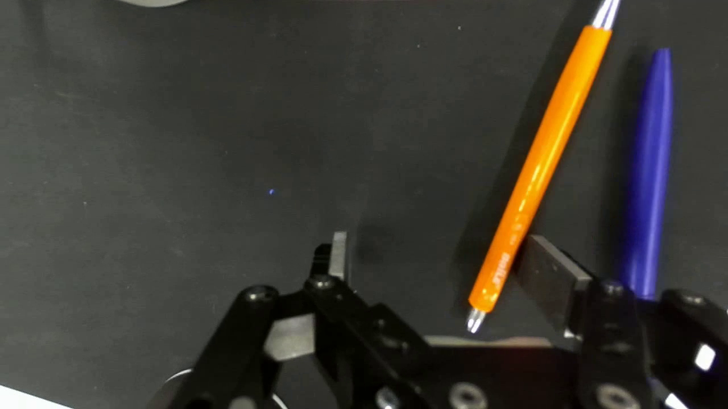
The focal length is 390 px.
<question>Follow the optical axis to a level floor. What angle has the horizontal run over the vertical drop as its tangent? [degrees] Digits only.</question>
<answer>19</answer>
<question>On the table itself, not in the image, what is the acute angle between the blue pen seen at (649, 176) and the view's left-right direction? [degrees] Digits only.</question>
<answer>86</answer>
